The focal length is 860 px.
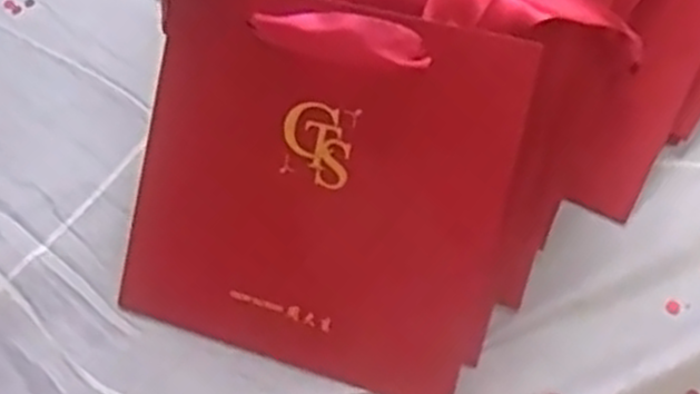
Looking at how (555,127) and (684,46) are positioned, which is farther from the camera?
(684,46)

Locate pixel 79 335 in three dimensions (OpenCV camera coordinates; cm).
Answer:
(-11.0, 5.6, 34.9)

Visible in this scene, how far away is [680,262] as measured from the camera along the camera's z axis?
1.138ft

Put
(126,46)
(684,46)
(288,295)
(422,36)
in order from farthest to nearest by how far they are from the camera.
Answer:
(126,46)
(684,46)
(288,295)
(422,36)

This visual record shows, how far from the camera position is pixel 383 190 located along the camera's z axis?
0.315 m

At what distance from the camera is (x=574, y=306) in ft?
1.102

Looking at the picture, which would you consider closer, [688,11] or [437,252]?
[437,252]

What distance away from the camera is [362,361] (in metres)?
0.326

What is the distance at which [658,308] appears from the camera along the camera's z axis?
33.8 cm

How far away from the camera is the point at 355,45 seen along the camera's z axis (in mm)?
296

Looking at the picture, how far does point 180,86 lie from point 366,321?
11.4 centimetres

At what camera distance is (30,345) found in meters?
0.347

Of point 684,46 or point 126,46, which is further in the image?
point 126,46

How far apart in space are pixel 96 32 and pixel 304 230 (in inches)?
7.59

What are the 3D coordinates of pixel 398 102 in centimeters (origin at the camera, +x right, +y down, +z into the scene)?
(1.7, -3.3, 30.4)

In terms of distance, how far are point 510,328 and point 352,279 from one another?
0.211 ft

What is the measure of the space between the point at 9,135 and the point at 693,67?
12.29 inches

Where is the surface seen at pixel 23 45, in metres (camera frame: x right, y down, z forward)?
(-0.161, -0.075, 0.419)

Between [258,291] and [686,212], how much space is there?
17.7cm

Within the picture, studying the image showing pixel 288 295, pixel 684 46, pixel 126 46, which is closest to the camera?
pixel 288 295

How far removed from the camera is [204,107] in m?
0.322

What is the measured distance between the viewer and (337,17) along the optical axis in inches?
11.65

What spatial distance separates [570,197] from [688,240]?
50 millimetres
